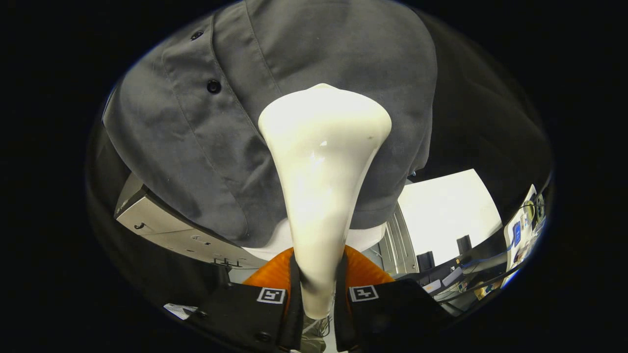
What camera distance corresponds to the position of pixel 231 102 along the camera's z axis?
109 millimetres

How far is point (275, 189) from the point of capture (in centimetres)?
19.4

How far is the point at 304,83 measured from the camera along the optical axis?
0.351ft

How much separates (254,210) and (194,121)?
16.5cm

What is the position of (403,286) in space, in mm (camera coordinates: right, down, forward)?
(47, 65, 60)

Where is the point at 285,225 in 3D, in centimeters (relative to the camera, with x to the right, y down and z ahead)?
(-5.7, 8.5, 26.5)

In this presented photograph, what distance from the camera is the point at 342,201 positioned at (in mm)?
105

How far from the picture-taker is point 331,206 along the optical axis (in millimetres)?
103

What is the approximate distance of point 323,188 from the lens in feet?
0.335

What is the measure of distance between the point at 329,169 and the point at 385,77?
4.26 inches

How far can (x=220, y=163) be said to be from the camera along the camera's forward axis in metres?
0.158

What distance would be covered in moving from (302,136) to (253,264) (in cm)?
102.7

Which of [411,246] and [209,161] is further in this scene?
[411,246]

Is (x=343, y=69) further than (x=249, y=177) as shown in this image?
No

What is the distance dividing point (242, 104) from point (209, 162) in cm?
8.9

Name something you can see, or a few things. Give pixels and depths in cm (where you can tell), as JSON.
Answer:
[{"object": "bright white panel", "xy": [444, 211], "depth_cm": 48.2}, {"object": "grey button-front shirt", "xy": [304, 63], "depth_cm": 9.3}, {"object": "cluttered desk", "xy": [490, 274]}]

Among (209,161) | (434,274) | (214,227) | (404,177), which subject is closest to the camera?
(209,161)

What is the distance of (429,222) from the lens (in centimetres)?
47.8
